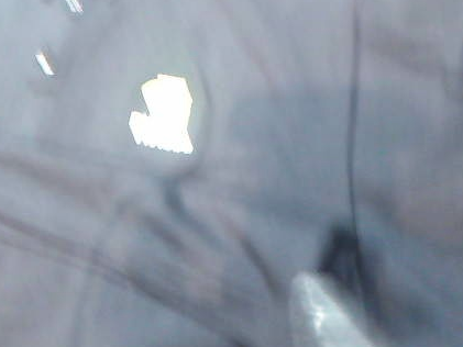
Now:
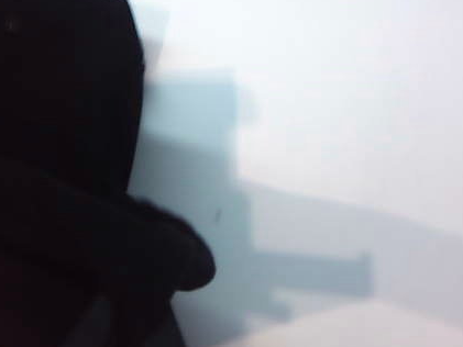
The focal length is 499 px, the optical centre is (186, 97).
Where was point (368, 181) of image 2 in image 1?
out of view
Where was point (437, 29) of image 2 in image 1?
out of view
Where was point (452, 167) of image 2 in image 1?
out of view
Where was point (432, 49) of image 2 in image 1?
out of view
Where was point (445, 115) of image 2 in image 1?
out of view
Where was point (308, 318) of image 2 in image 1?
out of view
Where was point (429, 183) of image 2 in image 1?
out of view
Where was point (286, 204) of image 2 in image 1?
out of view
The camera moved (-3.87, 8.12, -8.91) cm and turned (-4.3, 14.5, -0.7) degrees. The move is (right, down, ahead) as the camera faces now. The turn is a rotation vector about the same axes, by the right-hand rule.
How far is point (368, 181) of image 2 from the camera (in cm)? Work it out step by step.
Match in image 1: out of view, so can't triangulate
Estimated depth ≈ 26.7 cm
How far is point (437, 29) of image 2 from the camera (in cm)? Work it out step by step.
Match in image 1: out of view, so can't triangulate
Estimated depth ≈ 28.1 cm
